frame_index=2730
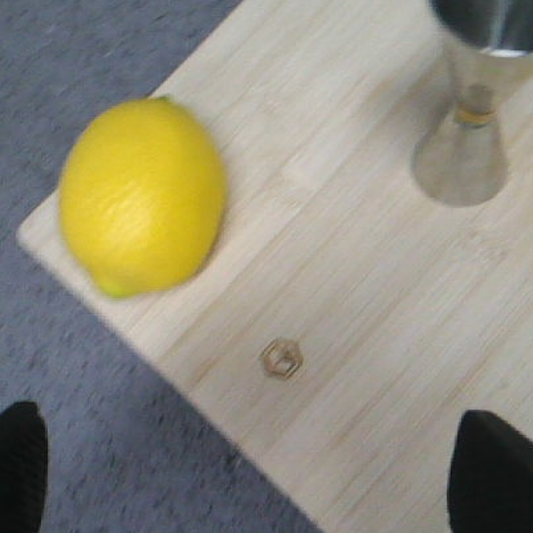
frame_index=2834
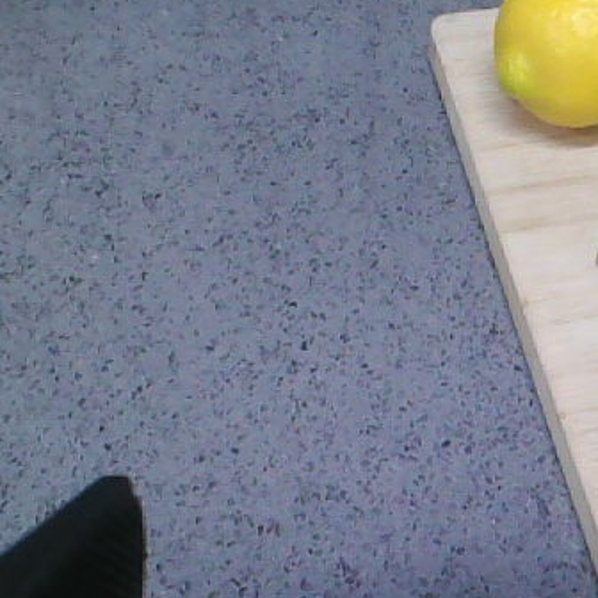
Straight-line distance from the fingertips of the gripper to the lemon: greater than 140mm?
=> yes
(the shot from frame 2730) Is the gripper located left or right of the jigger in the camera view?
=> left
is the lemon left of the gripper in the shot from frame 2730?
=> yes
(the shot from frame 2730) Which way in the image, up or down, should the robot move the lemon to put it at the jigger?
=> up
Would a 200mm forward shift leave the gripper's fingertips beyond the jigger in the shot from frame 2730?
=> yes
